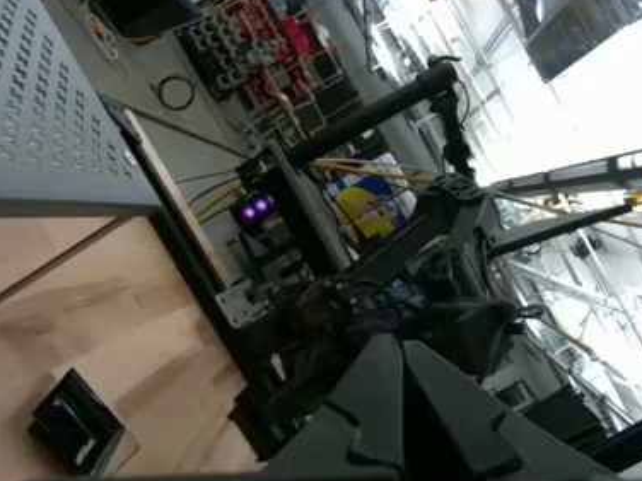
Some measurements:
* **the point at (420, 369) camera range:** 0.1 metres
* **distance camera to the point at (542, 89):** 4.2 metres
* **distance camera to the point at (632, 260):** 4.1 metres
